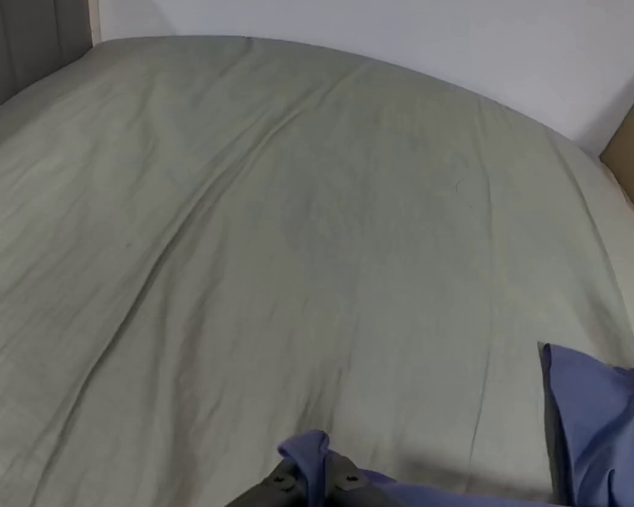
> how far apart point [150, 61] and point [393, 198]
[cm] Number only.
56.6
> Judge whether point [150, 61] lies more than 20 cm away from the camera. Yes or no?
Yes.
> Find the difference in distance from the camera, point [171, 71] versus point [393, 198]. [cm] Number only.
18.1
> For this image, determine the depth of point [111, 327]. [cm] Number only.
19.8
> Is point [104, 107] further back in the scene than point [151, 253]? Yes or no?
Yes.
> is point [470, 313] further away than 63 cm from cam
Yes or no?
No.
